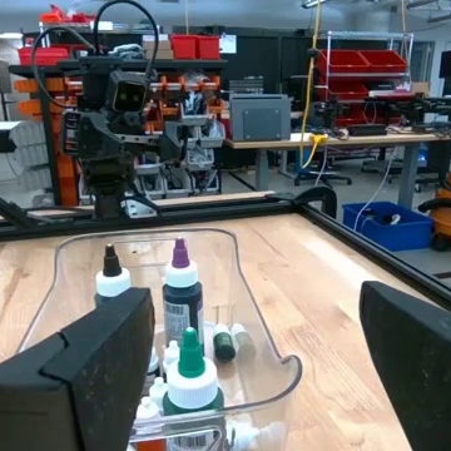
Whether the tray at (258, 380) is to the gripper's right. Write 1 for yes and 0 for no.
1
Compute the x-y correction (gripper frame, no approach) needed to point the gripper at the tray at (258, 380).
0.9 inches to the right, 7.7 inches down
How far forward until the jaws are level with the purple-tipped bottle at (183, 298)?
about 5.9 inches
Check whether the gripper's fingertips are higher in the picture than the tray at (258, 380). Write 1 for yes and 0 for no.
1
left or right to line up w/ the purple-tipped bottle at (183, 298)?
left
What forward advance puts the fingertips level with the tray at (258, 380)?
about 7.5 inches
